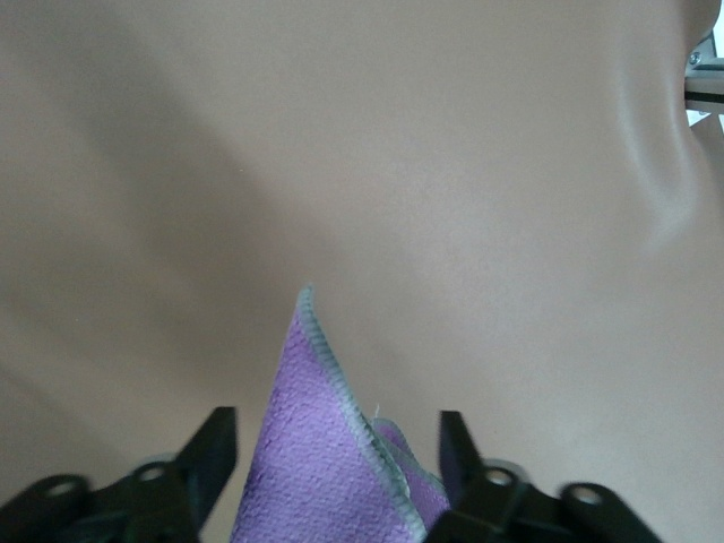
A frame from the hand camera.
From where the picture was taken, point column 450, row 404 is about 25 in away.
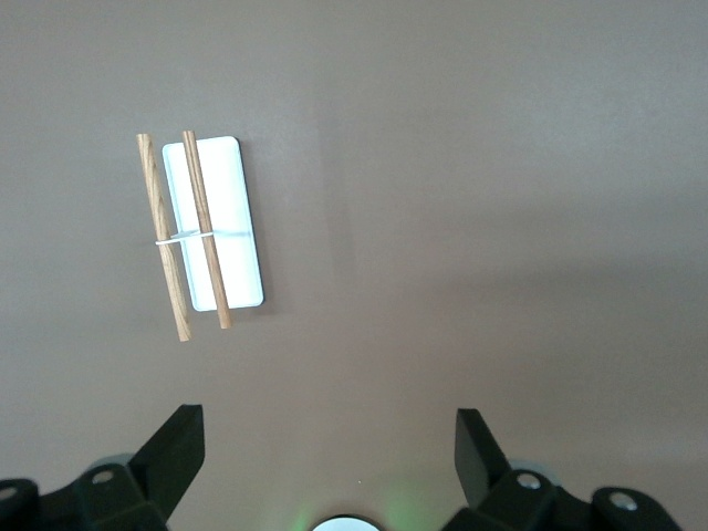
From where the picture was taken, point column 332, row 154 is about 23 in away.
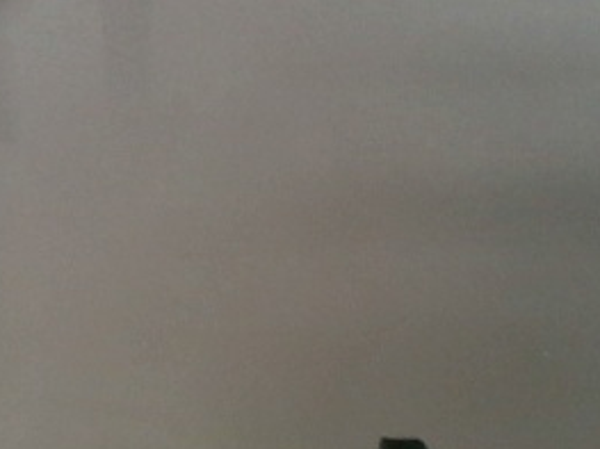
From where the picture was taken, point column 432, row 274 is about 27 in away.
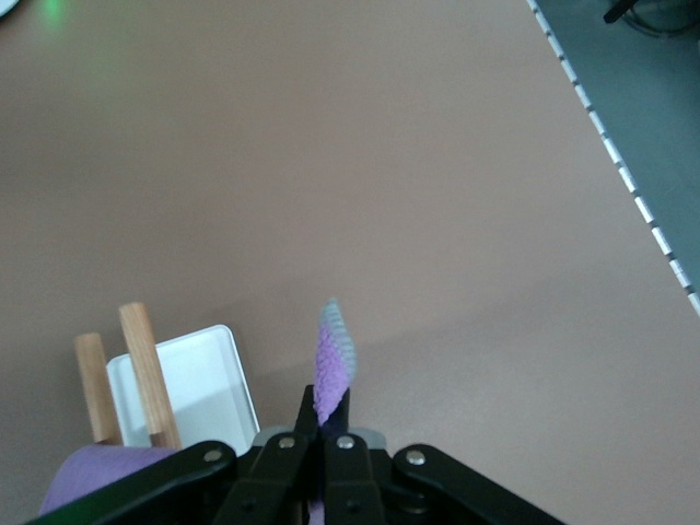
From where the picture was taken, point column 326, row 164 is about 18 in away.
